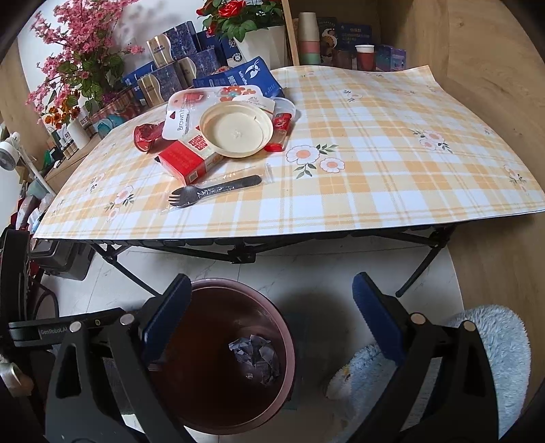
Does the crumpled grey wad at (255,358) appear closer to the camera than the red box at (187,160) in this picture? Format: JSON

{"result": false}

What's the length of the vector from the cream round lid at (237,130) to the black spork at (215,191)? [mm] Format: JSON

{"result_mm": 92}

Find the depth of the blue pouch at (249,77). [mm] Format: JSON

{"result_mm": 328}

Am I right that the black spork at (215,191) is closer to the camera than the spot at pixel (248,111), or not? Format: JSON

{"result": true}

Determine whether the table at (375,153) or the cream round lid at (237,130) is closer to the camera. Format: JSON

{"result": "table"}

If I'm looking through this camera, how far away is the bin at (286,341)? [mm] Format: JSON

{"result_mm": 242}

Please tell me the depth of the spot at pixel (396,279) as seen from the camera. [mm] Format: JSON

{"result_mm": 577}

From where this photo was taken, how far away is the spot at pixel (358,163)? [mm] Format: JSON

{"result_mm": 209}

